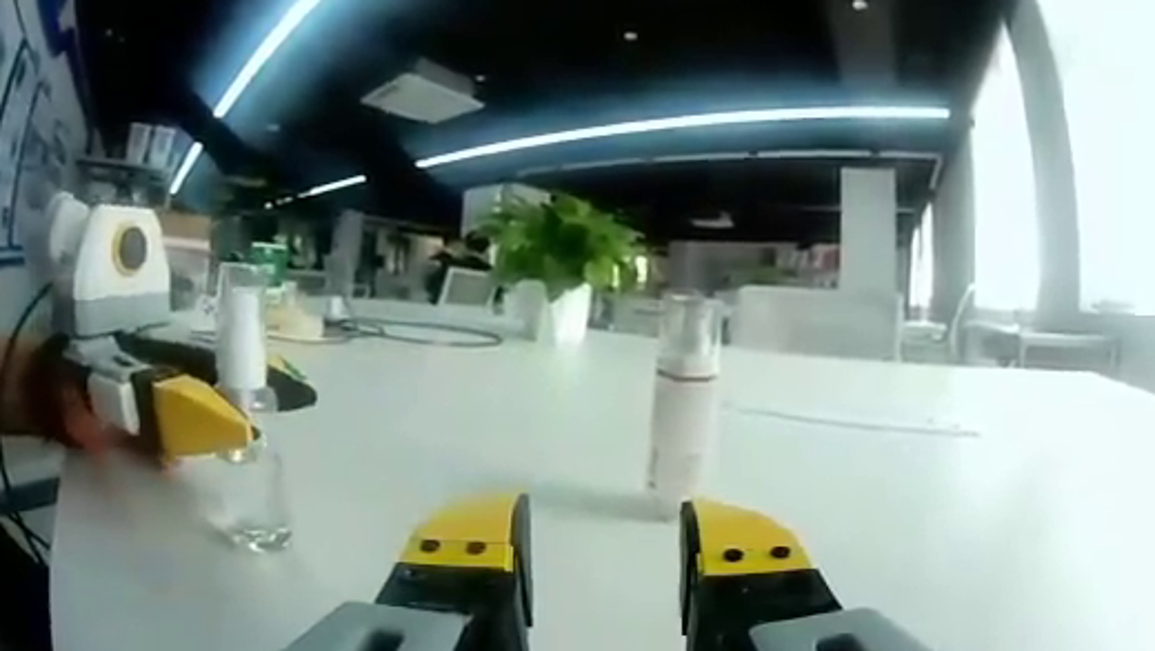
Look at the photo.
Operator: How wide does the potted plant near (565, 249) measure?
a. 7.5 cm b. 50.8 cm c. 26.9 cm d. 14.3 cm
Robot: c. 26.9 cm
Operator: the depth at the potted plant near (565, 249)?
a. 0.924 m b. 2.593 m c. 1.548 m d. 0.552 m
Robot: a. 0.924 m
